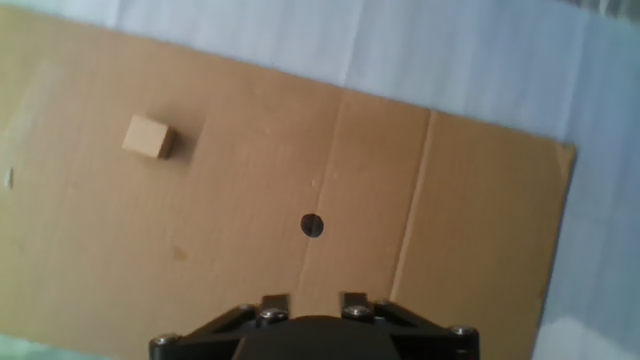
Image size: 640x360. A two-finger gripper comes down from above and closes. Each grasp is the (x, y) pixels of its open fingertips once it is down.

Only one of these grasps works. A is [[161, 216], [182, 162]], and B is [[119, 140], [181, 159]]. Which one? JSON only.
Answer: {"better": "B", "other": "slips"}

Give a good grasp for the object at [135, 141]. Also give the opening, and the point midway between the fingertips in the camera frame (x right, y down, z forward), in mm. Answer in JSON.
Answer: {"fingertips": [[124, 130], [183, 149]], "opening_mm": 53, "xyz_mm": [-149, -32, 399]}

